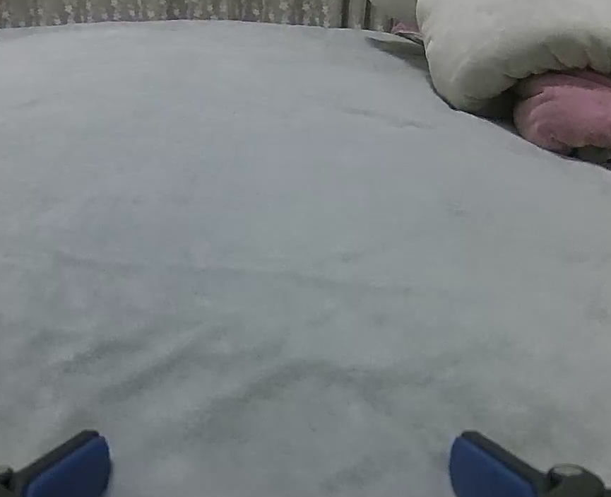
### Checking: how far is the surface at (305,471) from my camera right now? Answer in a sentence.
The z-distance from the camera to the surface at (305,471) is 5.1 in.

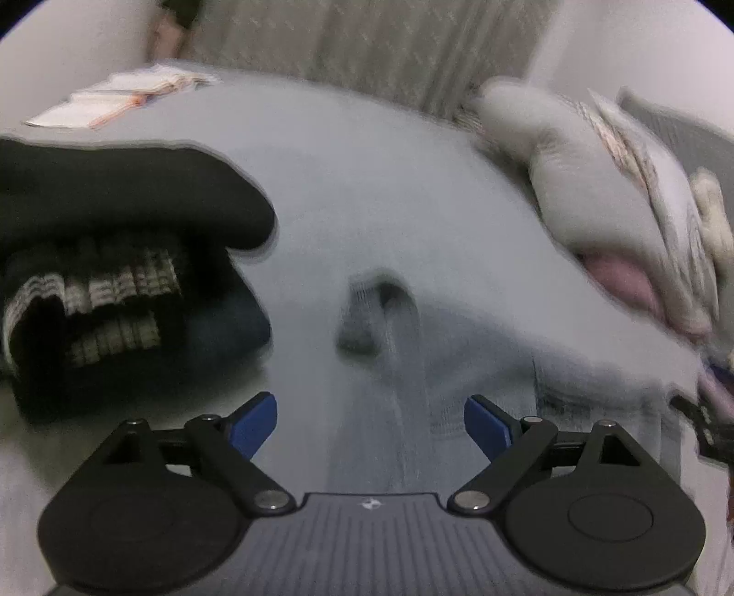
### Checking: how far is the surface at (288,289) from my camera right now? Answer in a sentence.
The z-distance from the camera to the surface at (288,289) is 11.6 in.

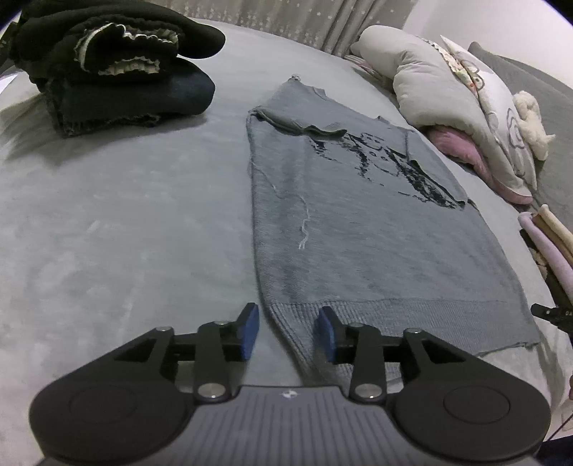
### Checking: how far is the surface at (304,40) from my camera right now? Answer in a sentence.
The z-distance from the camera to the surface at (304,40) is 72.4 in.

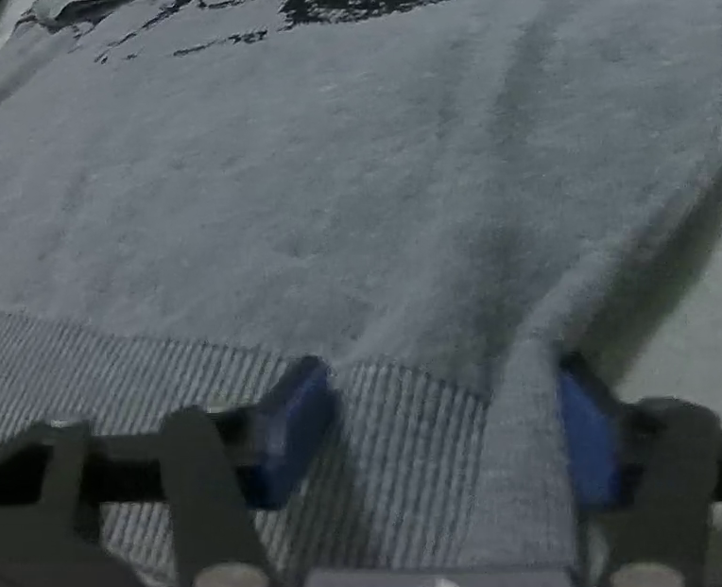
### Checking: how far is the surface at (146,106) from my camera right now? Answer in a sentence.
The z-distance from the camera to the surface at (146,106) is 11.8 in.

